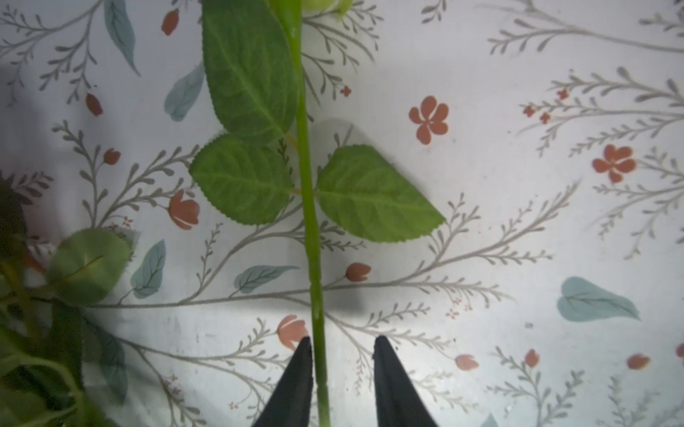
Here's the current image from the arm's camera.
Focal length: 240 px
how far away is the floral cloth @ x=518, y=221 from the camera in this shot 0.100 meters
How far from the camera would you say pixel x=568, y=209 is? 0.098 meters
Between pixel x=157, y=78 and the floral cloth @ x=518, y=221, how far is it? 0.169 meters
